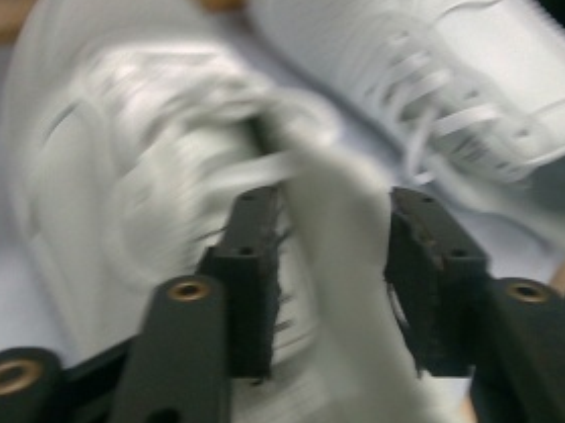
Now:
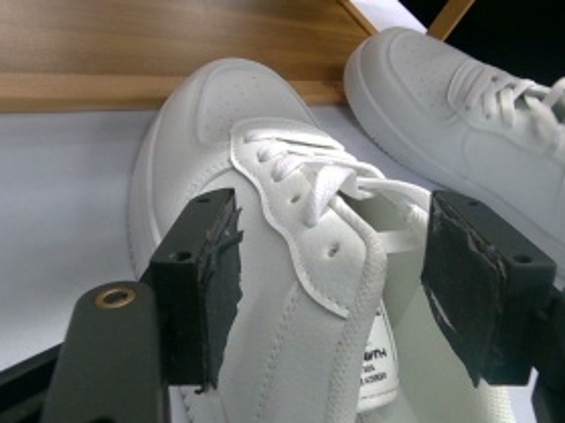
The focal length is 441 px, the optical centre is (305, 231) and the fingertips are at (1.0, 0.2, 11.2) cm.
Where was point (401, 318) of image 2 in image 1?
[317, 258]
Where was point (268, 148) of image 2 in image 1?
[118, 68]
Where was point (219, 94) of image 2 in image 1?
[77, 7]
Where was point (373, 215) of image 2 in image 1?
[264, 135]
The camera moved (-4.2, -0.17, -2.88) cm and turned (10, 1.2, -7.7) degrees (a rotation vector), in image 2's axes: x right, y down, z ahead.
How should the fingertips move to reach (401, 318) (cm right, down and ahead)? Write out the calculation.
Same point in image 1: (317, 258)
Lens distortion: small
Without the rotation = (317, 258) rotated by (-10, -1.2, 7.7) degrees = (299, 337)
Disparity in x = 299 − 401 = -102 px
Pixels from centre = 299 − 305 = -6 px
Depth = (focal length × move right − pixels from centre × move ahead) ÷ disparity = (441 × (-4.2) − (-6) × (-2.88)) ÷ (-102) = (-1852.2 − 17.28) ÷ (-102) = -1869.48 ÷ (-102) = 18.3 cm
Right of the camera = (x − centre x) × depth ÷ focal length = (401 − 305) × 18.3 ÷ 441 = 4.0 cm
Down from the camera = (y − centre y) × depth ÷ focal length = (318 − 231) × 18.3 ÷ 441 = 3.6 cm
From the fingertips = (right, down, depth) − fingertips = (4.0, 3.6, 18.3) − (1.0, 0.2, 11.2) = (3.0, 3.4, 7.1) cm
Between the fingers? no
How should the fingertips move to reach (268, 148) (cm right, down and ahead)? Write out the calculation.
Same point in image 1: (118, 68)
Lens distortion: small
Without the rotation = (118, 68) rotated by (-10, -1.2, 7.7) degrees = (135, 127)
Disparity in x = 135 − 268 = -133 px
Pixels from centre = 135 − 305 = -170 px
Depth = (focal length × move right − pixels from centre × move ahead) ÷ disparity = (441 × (-4.2) − (-170) × (-2.88)) ÷ (-133) = (-1852.2 − 489.6) ÷ (-133) = -2341.8 ÷ (-133) = 17.6 cm
Right of the camera = (x − centre x) × depth ÷ focal length = (268 − 305) × 17.6 ÷ 441 = -1.5 cm
Down from the camera = (y − centre y) × depth ÷ focal length = (148 − 231) × 17.6 ÷ 441 = -3.3 cm
From the fingertips = (right, down, depth) − fingertips = (-1.5, -3.3, 17.6) − (1.0, 0.2, 11.2) = (-2.5, -3.5, 6.4) cm
Between the fingers? no
